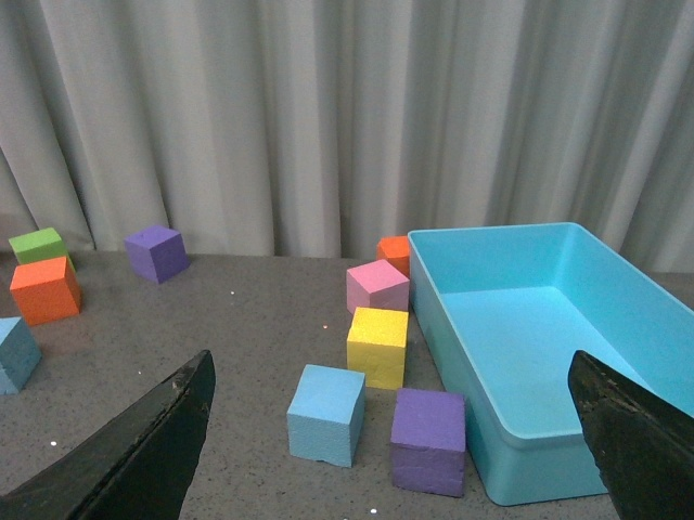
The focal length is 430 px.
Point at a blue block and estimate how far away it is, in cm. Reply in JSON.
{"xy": [326, 408], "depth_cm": 36.7}
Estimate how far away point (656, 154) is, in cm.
62.2
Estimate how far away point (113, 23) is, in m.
0.541
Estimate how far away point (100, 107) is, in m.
0.581
